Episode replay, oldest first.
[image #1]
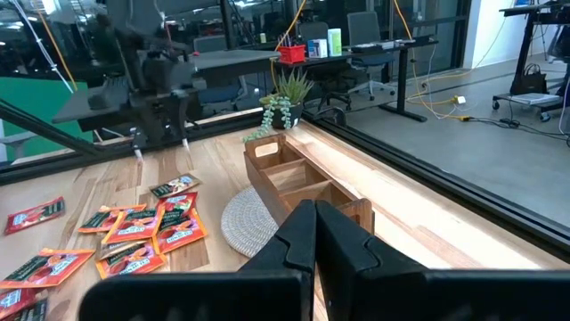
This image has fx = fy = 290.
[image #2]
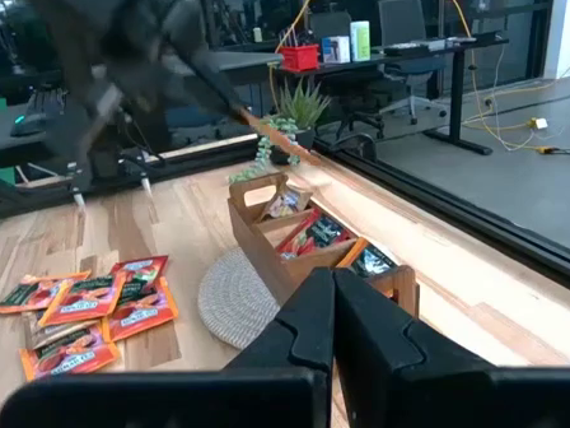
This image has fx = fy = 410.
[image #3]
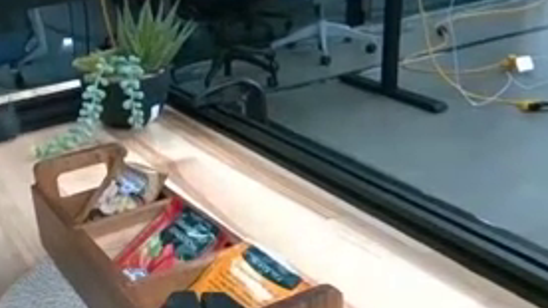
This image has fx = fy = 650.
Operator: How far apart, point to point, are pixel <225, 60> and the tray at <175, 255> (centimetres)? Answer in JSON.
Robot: {"result_cm": 341}
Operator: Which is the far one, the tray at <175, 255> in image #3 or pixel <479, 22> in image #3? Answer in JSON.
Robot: {"result": "pixel <479, 22> in image #3"}
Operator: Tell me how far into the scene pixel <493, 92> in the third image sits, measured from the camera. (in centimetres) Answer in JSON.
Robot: {"result_cm": 352}
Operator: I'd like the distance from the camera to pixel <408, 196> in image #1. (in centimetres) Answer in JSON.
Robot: {"result_cm": 41}
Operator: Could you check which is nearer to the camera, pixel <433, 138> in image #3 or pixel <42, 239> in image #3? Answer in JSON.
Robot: {"result": "pixel <42, 239> in image #3"}
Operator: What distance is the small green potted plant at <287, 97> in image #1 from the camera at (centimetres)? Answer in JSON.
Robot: {"result_cm": 71}
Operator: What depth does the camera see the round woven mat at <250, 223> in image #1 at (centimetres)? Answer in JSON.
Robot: {"result_cm": 38}
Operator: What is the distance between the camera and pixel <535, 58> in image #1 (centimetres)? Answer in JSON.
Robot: {"result_cm": 371}
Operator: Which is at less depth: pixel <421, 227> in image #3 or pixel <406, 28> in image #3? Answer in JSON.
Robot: {"result": "pixel <421, 227> in image #3"}
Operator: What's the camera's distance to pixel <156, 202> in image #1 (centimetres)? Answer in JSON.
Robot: {"result_cm": 47}
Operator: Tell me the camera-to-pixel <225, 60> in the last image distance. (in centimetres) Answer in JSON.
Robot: {"result_cm": 372}
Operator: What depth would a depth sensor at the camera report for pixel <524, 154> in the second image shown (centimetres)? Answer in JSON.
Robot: {"result_cm": 294}
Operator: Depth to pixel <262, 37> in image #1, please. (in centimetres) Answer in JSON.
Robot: {"result_cm": 350}
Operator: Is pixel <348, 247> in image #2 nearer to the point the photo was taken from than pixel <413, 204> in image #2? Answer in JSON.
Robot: {"result": true}
